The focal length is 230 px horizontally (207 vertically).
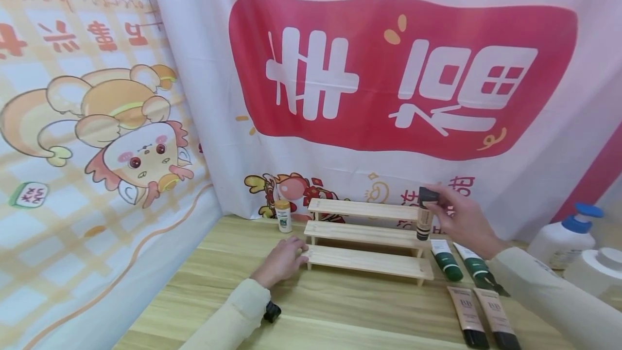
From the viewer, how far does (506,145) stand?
0.518 m

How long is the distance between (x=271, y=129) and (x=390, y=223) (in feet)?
1.459

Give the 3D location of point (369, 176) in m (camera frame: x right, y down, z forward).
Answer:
(0.138, 0.006, 0.606)

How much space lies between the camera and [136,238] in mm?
500

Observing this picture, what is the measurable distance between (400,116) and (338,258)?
392 millimetres

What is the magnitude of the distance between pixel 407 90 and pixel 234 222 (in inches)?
25.19

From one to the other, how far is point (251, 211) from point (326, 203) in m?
0.266

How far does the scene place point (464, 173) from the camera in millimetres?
574

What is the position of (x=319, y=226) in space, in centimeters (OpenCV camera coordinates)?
(0.9, 15.2, 61.1)

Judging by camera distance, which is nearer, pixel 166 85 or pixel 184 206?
pixel 166 85

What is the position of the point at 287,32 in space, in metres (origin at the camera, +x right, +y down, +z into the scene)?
(-0.054, -0.303, 0.450)

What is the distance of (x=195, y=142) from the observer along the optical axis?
0.626 meters

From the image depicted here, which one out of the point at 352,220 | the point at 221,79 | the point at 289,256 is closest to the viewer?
the point at 289,256

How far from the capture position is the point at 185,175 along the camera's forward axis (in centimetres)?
59.7

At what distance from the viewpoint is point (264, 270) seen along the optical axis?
460mm

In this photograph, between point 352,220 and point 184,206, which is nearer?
point 184,206

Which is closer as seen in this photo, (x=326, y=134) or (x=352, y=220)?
(x=326, y=134)

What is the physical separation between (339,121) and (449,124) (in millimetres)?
238

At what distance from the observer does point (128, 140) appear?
0.456 m

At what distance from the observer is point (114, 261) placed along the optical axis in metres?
0.459

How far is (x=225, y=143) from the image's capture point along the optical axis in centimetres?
63.3

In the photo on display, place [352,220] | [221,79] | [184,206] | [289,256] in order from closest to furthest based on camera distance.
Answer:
[289,256] < [221,79] < [184,206] < [352,220]

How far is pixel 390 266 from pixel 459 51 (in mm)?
503
